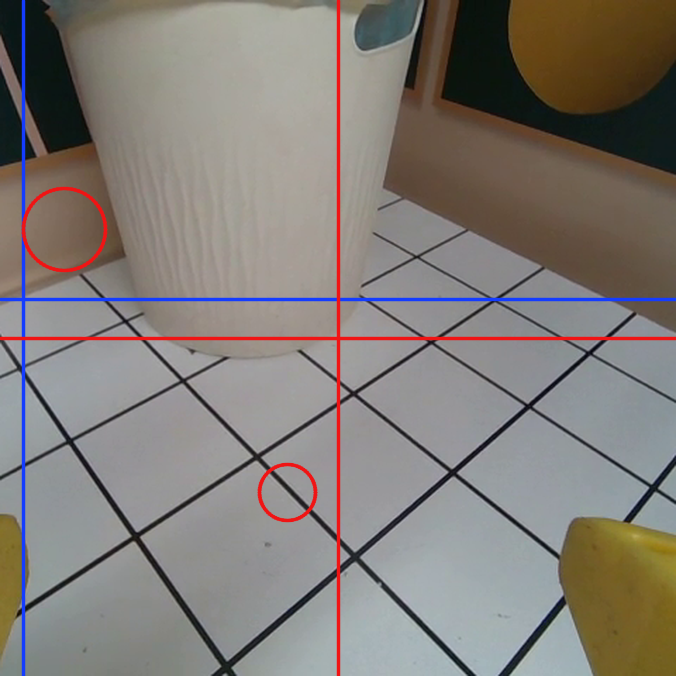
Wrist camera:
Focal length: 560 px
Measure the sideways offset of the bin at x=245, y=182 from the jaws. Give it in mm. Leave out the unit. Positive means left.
29
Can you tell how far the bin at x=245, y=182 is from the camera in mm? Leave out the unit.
372
